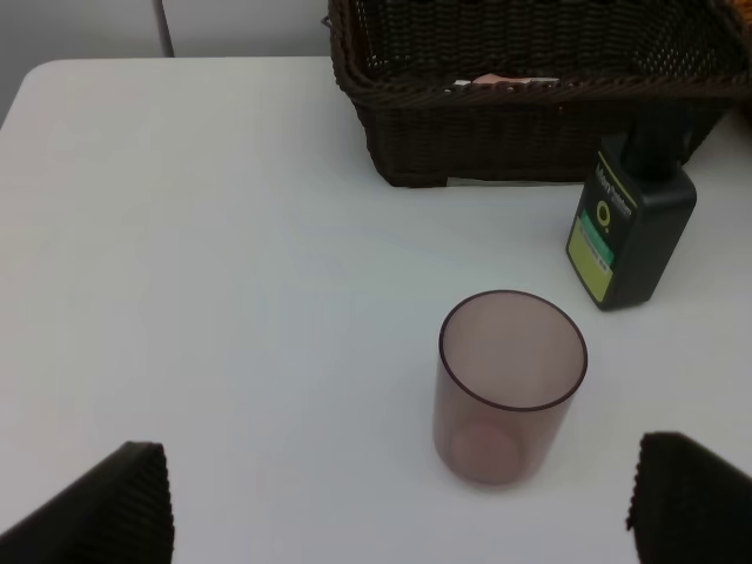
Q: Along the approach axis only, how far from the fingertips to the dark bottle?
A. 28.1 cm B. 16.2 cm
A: A
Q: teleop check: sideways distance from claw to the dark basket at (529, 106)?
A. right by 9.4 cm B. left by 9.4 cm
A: A
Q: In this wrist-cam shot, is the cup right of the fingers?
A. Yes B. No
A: A
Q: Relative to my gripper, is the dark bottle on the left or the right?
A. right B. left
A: A
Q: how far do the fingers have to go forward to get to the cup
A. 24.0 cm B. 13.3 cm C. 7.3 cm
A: A
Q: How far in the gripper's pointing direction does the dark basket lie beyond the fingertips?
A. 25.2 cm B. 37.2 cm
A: B
